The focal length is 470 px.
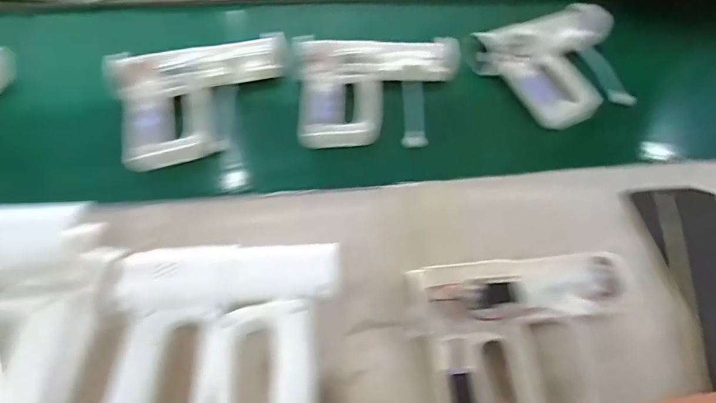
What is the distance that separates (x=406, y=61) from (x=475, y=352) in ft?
1.32

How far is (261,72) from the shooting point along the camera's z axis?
0.62 metres

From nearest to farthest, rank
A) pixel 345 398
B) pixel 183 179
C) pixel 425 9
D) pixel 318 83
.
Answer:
1. pixel 345 398
2. pixel 183 179
3. pixel 318 83
4. pixel 425 9

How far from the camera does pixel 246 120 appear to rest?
591mm

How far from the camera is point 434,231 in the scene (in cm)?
52.5

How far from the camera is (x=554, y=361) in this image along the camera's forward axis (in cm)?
43.6

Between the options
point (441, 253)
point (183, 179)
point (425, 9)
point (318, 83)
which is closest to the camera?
point (441, 253)

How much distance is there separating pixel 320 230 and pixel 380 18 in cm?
50.0

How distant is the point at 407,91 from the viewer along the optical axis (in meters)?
0.64

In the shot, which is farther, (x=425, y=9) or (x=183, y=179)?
(x=425, y=9)

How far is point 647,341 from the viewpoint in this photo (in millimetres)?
437

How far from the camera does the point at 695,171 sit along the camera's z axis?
1.878 feet

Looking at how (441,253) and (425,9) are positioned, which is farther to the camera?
(425,9)

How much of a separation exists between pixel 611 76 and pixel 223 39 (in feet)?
2.03

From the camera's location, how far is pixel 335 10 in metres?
0.80

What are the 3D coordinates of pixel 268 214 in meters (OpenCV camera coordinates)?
(-0.093, 0.014, 0.490)

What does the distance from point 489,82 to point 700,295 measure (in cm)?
36.3

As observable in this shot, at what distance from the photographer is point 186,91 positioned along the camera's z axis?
600mm

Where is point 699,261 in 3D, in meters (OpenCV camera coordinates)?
(0.363, 0.063, 0.499)

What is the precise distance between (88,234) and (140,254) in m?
0.05

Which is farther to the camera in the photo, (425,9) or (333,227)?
(425,9)

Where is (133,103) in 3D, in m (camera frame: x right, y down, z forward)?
(-0.273, -0.120, 0.571)

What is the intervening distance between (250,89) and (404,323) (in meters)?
0.36
